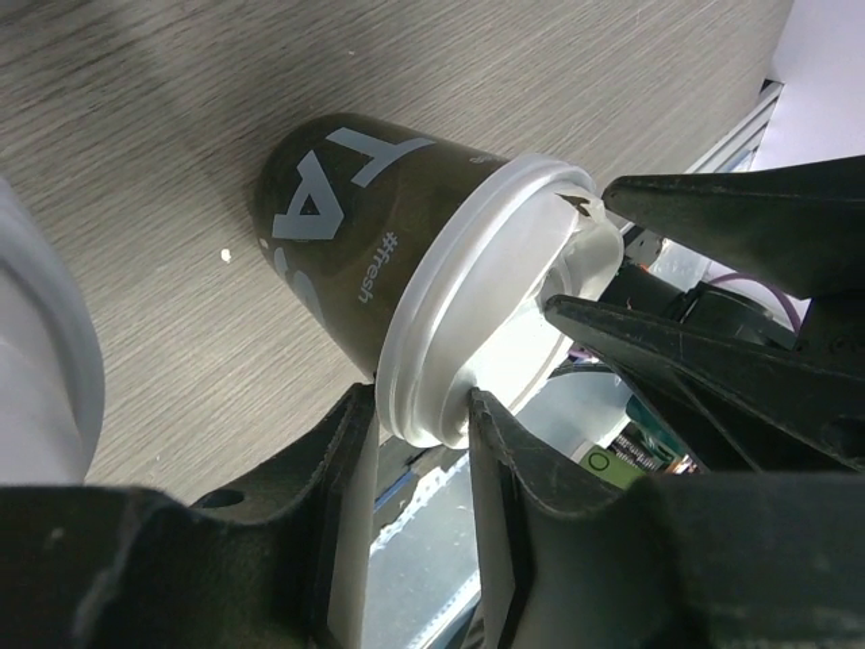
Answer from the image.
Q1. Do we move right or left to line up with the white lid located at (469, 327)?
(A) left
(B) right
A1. B

